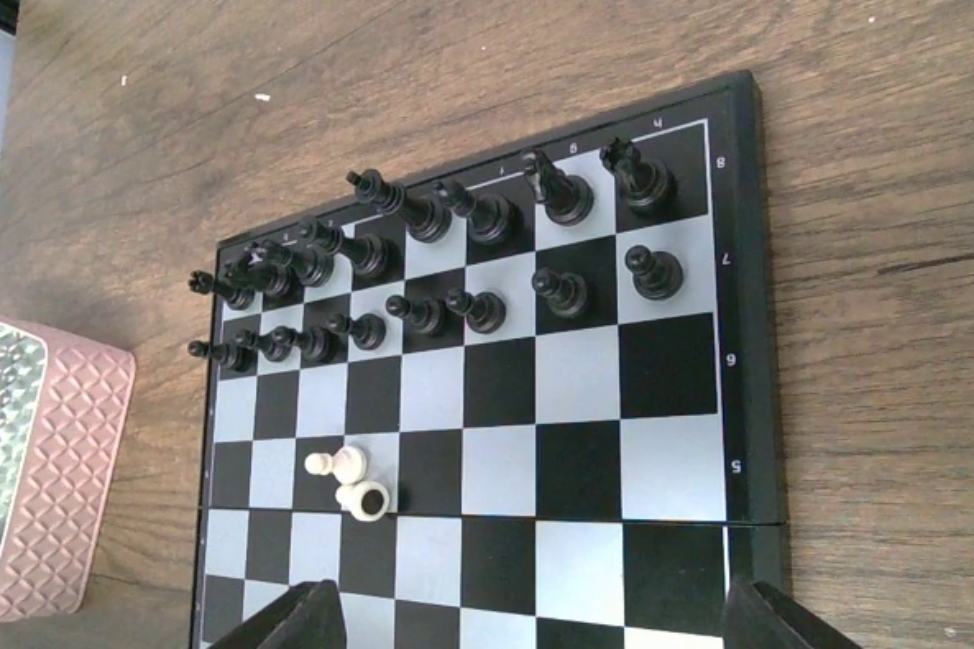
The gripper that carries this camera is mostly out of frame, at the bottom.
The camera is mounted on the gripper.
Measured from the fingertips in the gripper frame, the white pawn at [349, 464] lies 0.074 m left, 0.066 m down and 0.150 m forward.
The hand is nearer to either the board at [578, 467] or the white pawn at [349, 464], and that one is the board.
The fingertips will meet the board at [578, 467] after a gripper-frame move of 0.016 m right, 0.043 m down and 0.112 m forward.
